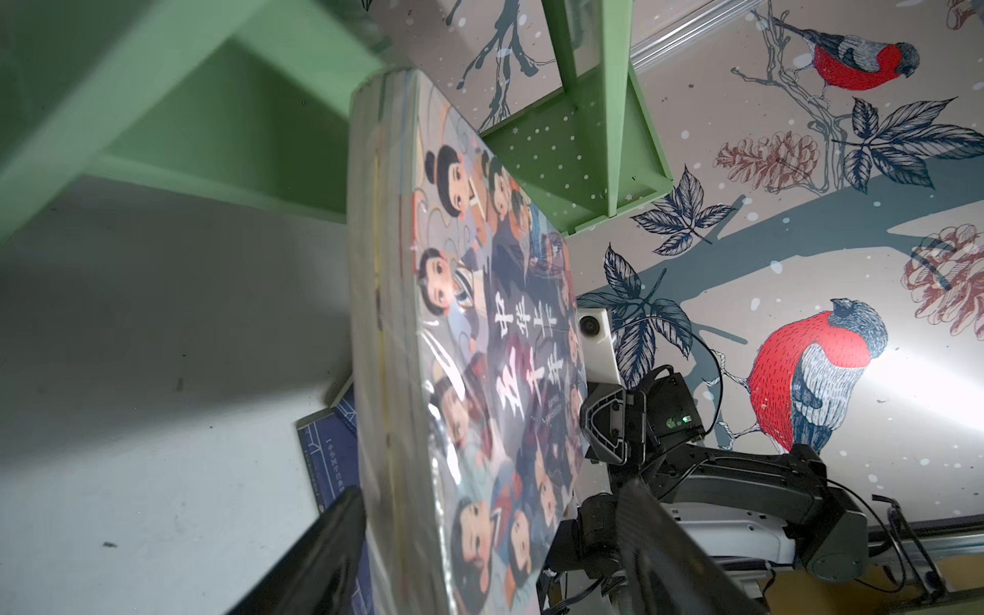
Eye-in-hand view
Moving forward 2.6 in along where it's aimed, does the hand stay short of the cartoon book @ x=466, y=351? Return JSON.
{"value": false}
